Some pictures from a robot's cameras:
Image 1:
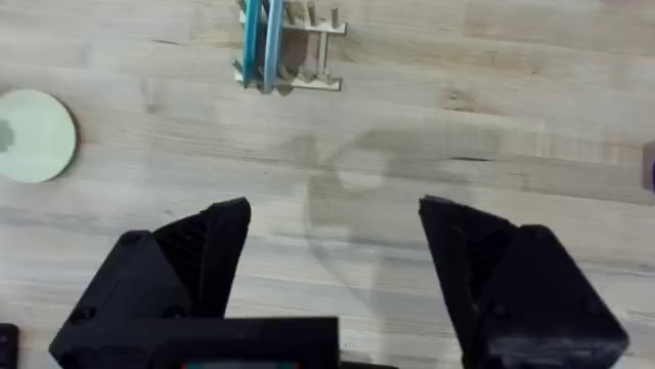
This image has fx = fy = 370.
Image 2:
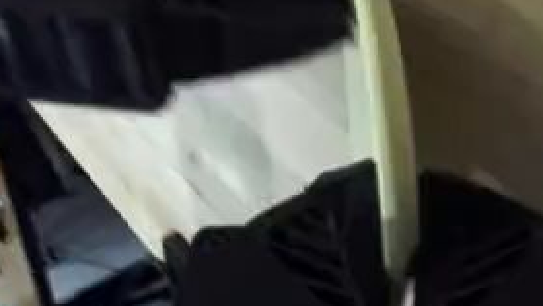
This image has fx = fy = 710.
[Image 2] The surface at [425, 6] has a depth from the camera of 21.4 cm.
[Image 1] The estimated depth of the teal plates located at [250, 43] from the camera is 36.6 cm.
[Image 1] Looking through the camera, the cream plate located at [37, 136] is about 47.0 cm away.
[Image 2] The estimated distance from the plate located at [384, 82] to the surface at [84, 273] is 281.6 cm.
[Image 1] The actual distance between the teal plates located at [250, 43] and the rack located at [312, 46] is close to 11.6 cm.
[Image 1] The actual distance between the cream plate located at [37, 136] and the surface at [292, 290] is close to 37.7 cm.
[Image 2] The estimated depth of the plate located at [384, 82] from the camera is 16.6 cm.
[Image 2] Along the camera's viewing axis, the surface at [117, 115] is 52.3 cm out.
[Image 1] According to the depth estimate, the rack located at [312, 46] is 46.3 cm from the camera.
